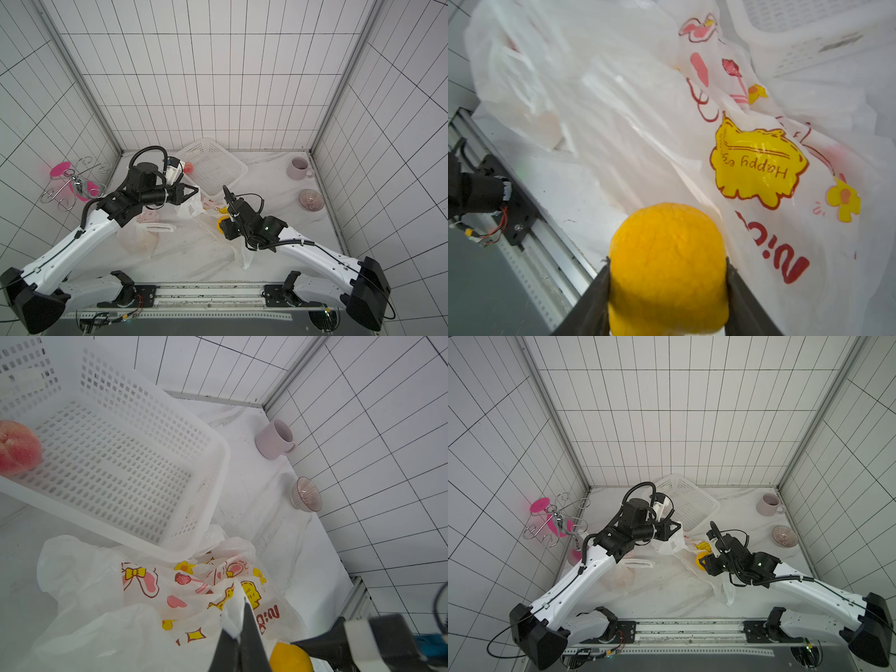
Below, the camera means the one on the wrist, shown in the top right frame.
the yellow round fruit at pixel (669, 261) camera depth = 7.9 cm
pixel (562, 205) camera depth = 32.3 cm
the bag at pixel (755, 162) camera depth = 14.8 cm
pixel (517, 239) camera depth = 32.0 cm
